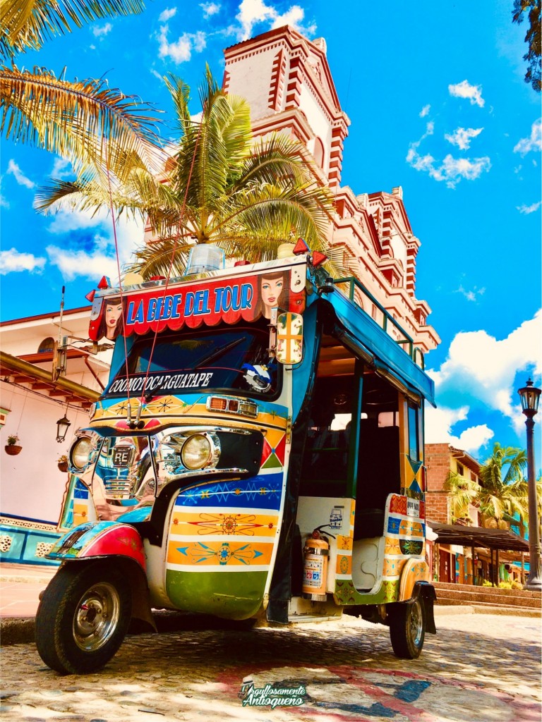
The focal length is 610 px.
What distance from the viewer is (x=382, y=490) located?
7309mm

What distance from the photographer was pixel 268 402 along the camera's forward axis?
16.4 ft

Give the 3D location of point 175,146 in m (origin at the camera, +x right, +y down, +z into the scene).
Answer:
(-1.37, -3.08, 8.81)

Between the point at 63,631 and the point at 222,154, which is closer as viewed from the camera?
the point at 63,631

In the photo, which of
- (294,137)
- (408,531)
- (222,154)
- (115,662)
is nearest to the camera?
(115,662)

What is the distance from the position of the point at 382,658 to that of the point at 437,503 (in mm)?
25435

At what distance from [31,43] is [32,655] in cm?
713

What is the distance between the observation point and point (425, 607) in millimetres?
7281

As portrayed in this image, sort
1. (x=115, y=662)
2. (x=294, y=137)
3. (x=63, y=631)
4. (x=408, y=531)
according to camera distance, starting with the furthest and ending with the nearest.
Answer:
1. (x=294, y=137)
2. (x=408, y=531)
3. (x=115, y=662)
4. (x=63, y=631)

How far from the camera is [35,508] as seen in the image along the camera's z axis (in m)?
14.3

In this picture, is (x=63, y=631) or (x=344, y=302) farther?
(x=344, y=302)

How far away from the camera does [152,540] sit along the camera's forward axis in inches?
175

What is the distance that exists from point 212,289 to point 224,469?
1.69m

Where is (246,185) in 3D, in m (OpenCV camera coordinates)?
(-0.55, -3.98, 13.88)

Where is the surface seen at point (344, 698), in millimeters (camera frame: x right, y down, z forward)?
(517, 2392, 4352)

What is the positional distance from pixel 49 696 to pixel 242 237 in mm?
10210

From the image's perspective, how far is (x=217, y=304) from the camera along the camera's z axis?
5305 millimetres

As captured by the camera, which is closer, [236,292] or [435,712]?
[435,712]

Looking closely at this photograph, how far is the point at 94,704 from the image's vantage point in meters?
3.57

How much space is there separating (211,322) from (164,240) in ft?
29.2

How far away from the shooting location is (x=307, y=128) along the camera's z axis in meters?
23.3

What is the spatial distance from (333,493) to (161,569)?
218 centimetres

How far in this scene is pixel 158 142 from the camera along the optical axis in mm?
7797
